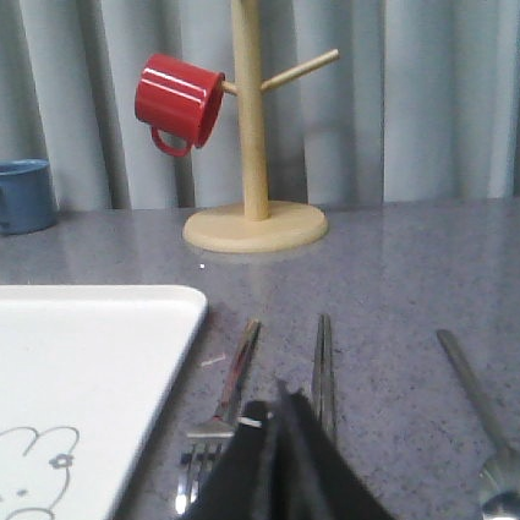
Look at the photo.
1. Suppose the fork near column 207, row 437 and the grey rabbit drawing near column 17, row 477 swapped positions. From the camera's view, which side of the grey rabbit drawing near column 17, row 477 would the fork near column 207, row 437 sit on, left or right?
left
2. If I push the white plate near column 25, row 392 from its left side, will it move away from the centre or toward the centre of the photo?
toward the centre
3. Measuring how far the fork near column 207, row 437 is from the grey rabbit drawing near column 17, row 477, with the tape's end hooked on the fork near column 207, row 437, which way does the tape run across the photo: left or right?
left
